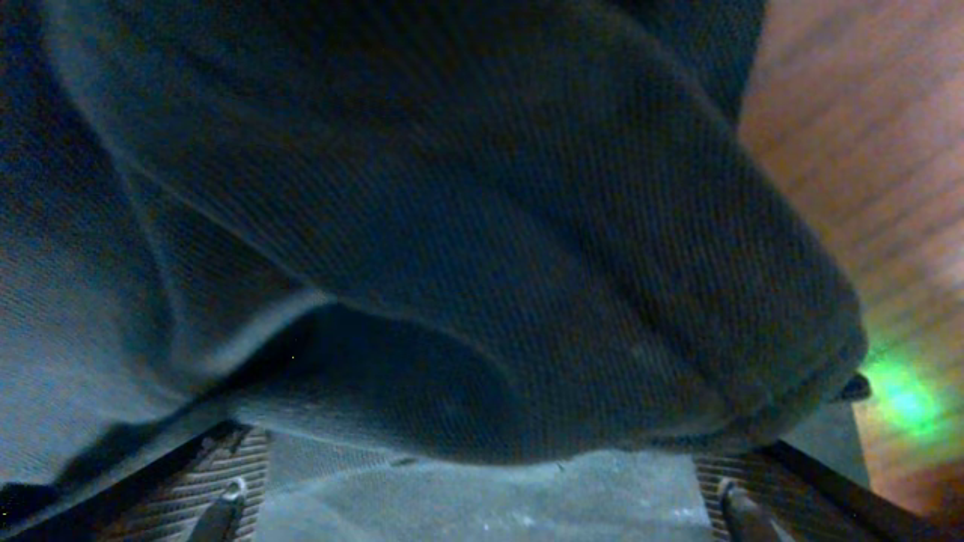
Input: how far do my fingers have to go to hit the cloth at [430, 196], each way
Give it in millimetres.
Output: 6 mm left, 54 mm up and 12 mm back.
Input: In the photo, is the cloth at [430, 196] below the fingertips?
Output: No.
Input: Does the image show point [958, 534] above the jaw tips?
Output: No.
